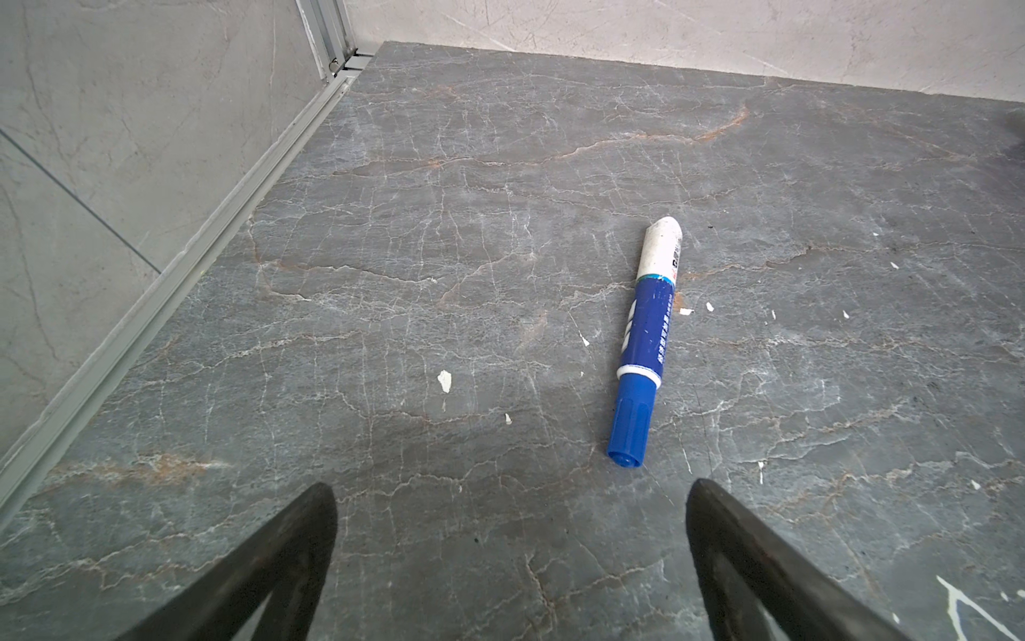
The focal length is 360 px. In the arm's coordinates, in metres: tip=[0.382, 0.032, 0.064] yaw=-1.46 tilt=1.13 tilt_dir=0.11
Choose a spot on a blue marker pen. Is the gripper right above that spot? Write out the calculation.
Blue marker pen: at (644, 343)
Going straight down, the gripper lands at: (509, 539)
Gap right in the picture ≈ 0.061 m
Gap up in the picture ≈ 0.067 m
Picture right, in the arm's axes = (cos(yaw), sin(yaw)) = (cos(-1.46), sin(-1.46)) = (0.111, -0.994)
Picture up, in the arm's axes = (-sin(yaw), cos(yaw)) = (0.994, 0.111)
Move = gap right · picture right + gap up · picture up = 0.061 · (0.111, -0.994) + 0.067 · (0.994, 0.111) = (0.073, -0.053) m
New position = tip + move = (0.382, 0.032) + (0.073, -0.053) = (0.455, -0.021) m
Length of the move = √(0.073² + (-0.053)²) = 0.090 m
Lined up (within 0.02 m)? 0.090 ≥ 0.02, so no
